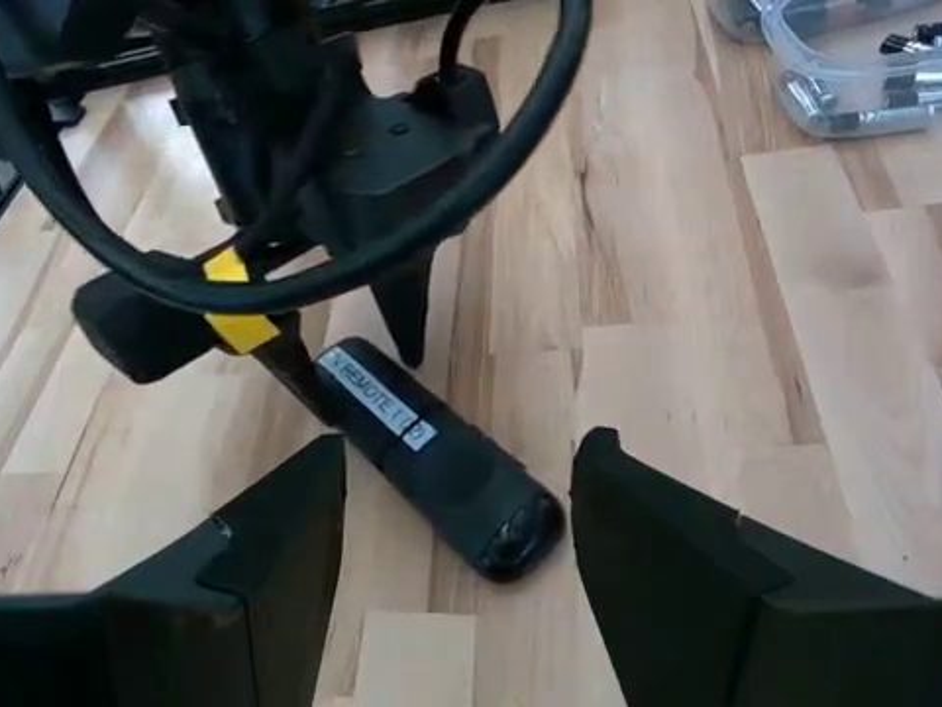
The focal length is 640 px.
<question>Estimate how much forward motion is left before the fingertips draw even with the white label. (Unit: centimeters) Answer in JSON.</question>
<answer>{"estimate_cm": 17.6}</answer>
<question>How far laterally do the gripper fingers have to travel to be aligned with the white label (centimeters)? Answer in JSON. Count right as positive.</question>
<answer>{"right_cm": -2.8}</answer>
